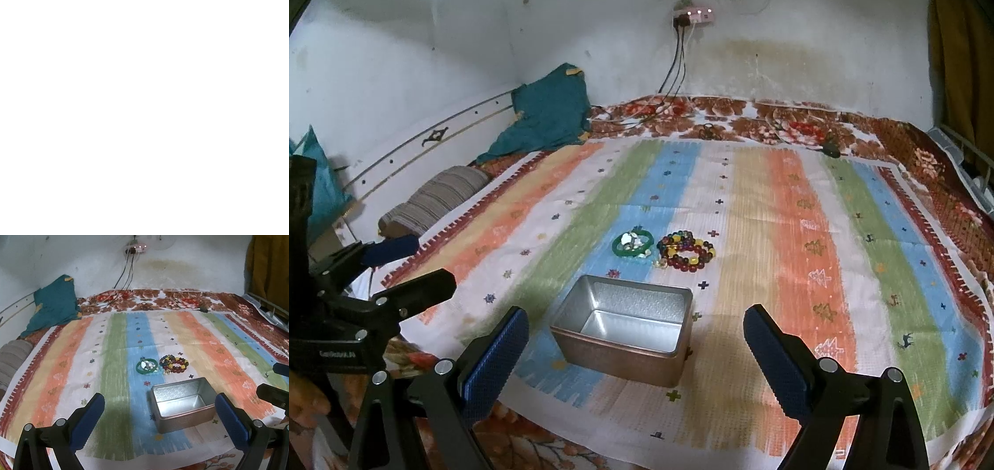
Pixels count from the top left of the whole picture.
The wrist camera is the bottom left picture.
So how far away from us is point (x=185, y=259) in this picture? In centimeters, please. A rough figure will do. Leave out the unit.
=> 94
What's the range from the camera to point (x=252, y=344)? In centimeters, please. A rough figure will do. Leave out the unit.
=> 57
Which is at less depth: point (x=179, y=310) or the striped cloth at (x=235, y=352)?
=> striped cloth at (x=235, y=352)
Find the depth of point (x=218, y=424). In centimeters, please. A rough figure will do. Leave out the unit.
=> 26
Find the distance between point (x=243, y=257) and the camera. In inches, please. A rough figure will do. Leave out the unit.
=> 34
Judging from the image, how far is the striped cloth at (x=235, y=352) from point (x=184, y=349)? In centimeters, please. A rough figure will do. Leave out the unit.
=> 24
